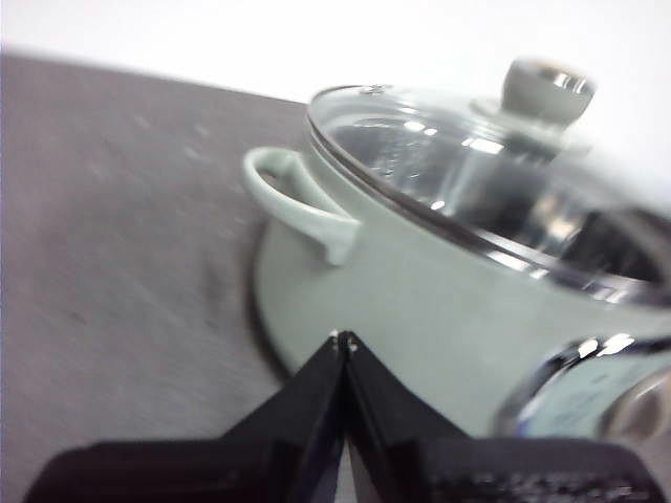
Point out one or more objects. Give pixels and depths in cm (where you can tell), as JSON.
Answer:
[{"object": "pot", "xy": [419, 304], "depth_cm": 19.8}, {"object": "lid", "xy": [472, 169]}]

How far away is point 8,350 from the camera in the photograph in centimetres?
24.7

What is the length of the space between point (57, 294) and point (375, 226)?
208 mm

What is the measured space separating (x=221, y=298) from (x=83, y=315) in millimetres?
83

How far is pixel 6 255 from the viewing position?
30.2 centimetres

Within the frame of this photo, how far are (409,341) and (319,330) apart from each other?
0.050 m

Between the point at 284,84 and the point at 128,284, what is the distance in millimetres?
529

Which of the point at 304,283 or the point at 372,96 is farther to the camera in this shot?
the point at 372,96

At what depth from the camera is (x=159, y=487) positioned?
52mm

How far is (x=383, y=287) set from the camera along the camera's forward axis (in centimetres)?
20.5

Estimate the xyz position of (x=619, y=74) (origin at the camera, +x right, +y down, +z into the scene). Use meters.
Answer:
(0.505, -0.326, 0.876)

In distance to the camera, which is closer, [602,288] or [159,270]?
[602,288]

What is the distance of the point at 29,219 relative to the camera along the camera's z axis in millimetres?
337

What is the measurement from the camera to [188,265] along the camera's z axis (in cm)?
34.6

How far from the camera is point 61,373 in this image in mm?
245

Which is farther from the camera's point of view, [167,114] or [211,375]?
[167,114]

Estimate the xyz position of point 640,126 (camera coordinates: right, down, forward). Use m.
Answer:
(0.566, -0.241, 0.914)

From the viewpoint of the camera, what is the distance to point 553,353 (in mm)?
191
